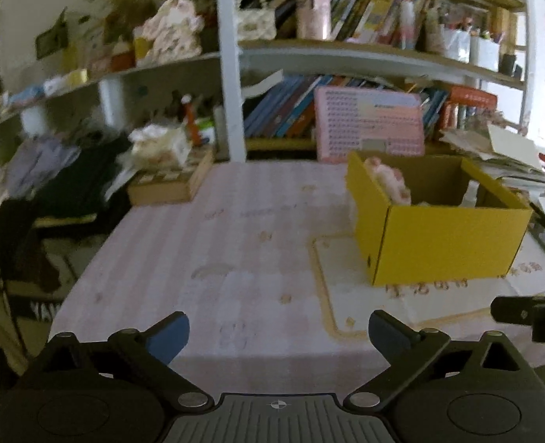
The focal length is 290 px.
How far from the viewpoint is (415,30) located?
644 millimetres

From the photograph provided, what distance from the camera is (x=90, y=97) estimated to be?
93.7 centimetres

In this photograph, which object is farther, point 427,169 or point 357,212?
point 427,169

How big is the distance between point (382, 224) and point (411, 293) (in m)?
0.108

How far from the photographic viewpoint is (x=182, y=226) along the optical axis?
515 mm

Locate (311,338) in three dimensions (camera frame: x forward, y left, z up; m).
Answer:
(0.297, -0.041, -0.125)

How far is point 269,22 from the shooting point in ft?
2.042

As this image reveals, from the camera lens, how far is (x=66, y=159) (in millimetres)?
587

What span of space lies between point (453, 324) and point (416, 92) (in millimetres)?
738

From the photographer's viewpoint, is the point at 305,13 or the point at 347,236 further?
the point at 305,13

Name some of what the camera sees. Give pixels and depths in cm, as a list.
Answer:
- box (444,235): 31.3 cm

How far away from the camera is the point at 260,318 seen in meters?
0.326

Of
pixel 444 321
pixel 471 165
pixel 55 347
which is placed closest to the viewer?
pixel 55 347

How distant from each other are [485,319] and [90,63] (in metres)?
1.144

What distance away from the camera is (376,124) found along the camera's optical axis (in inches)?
29.42

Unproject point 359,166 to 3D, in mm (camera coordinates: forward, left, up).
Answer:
(423, -129, 84)

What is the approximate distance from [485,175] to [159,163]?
0.662 m

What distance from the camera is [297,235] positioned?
472mm
